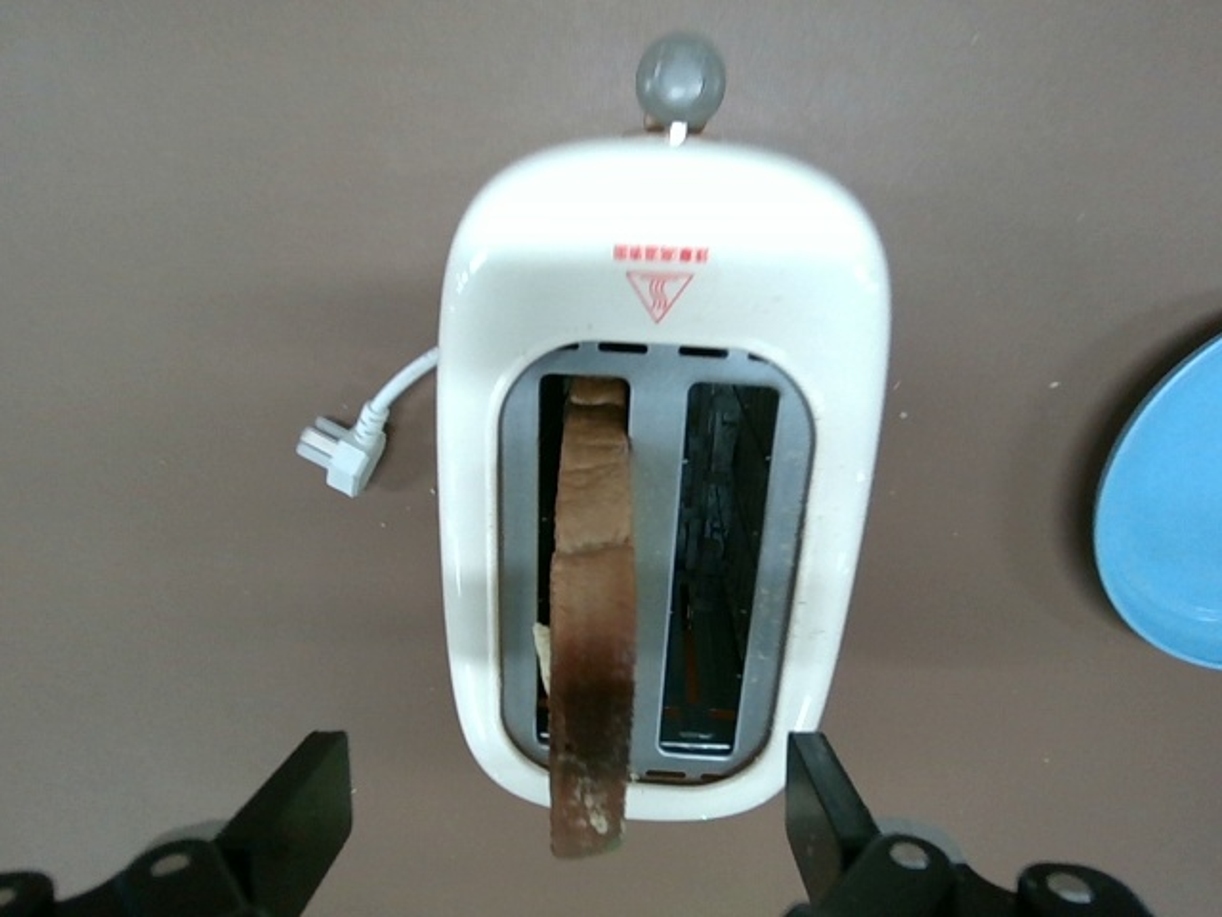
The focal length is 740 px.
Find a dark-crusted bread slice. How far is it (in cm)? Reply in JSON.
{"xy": [587, 612], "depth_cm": 16.0}
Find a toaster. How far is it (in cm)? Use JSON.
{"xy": [659, 249], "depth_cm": 18.8}
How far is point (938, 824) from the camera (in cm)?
45.7
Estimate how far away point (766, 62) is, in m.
0.316
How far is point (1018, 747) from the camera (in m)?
0.434
